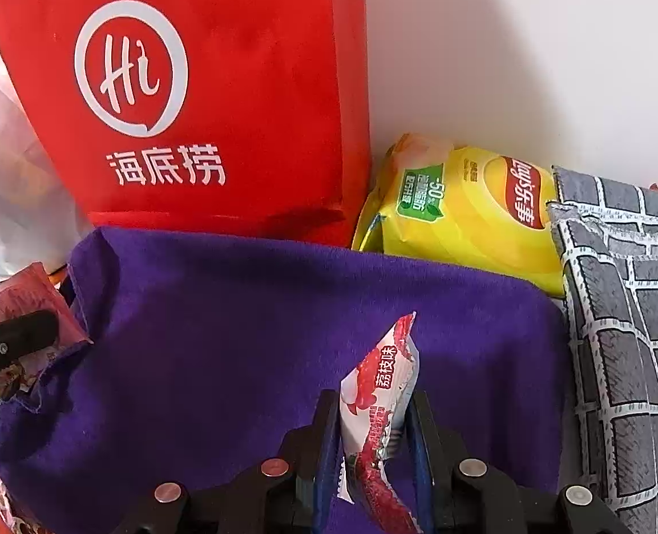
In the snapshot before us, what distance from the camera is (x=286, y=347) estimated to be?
19.8 cm

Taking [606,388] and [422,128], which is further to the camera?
[422,128]

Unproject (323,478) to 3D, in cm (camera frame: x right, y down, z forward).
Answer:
(-0.3, 4.8, 7.0)

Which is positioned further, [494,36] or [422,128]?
[422,128]

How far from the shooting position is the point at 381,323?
7.75 inches

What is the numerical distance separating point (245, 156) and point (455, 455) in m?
0.160

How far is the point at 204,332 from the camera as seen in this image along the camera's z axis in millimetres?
211

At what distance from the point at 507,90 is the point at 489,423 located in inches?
9.26

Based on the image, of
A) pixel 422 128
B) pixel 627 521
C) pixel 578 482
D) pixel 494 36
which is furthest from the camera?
pixel 422 128

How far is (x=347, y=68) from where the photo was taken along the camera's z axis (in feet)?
0.488

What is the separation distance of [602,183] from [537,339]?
5.36 inches

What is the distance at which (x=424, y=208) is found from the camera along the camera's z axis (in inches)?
8.06

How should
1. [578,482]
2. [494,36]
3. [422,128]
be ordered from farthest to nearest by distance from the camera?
1. [422,128]
2. [494,36]
3. [578,482]

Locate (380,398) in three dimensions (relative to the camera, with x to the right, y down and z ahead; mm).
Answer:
(14, 36, 91)

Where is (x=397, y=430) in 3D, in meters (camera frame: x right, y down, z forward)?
(0.019, 0.046, 0.091)

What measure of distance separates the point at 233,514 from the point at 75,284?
24.5cm

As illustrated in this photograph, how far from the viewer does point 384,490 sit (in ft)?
0.260

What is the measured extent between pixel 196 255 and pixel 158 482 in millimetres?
144

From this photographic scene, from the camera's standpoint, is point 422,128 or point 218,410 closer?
point 218,410

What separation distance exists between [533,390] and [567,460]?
5.7cm

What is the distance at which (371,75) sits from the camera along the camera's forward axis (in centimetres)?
23.9

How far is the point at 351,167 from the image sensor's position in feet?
0.625

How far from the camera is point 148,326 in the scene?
21.9 cm
